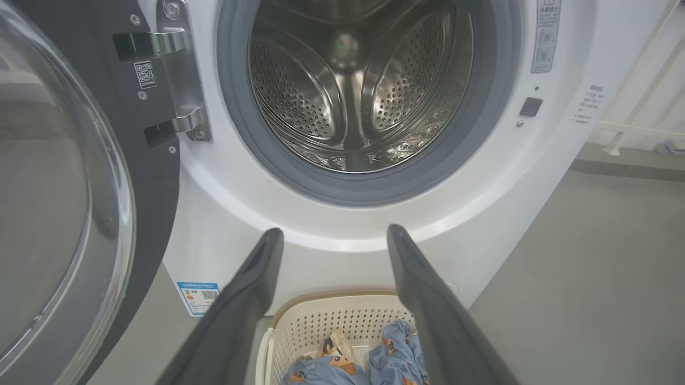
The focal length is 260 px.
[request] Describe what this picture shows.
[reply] A gripper with two dark fingers points toward an open, empty front-loading washing machine, with a cream basket of blue patterned cloth on the grey floor below.
[request] How far is the cream basket located at (342, 321) from where the picture was taken, in centimetres? Use a full sentence.
[reply] Along the camera's viewing axis, the cream basket located at (342, 321) is 47.9 cm out.
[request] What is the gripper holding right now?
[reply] Nothing
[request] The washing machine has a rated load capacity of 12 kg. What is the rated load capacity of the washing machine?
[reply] 12 kg
